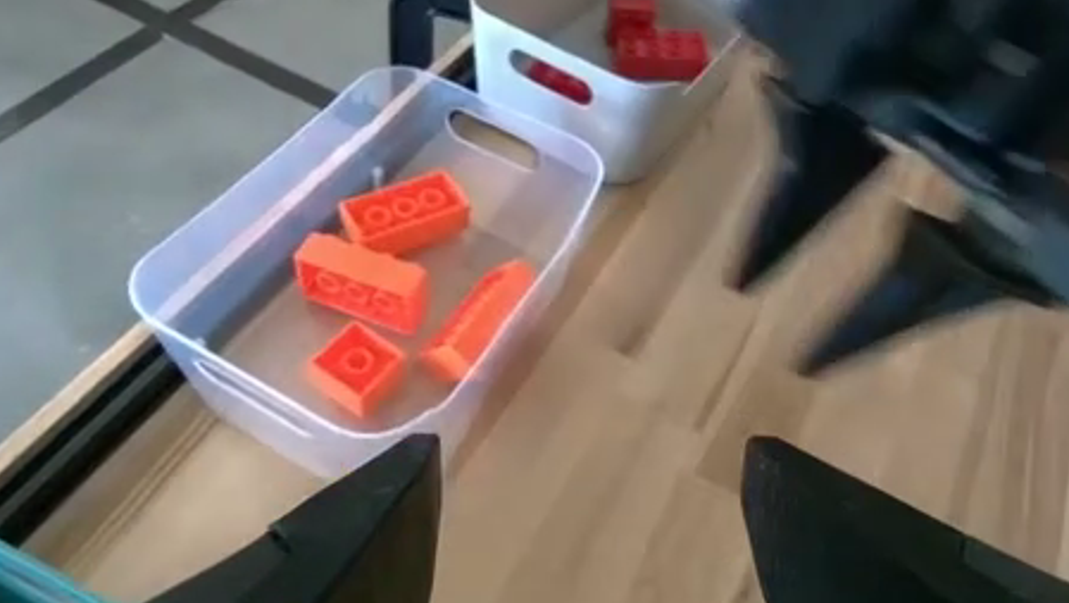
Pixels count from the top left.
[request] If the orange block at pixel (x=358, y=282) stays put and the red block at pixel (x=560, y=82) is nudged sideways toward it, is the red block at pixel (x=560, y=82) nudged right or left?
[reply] left
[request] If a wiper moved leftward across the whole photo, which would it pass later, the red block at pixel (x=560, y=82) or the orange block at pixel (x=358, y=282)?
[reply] the orange block
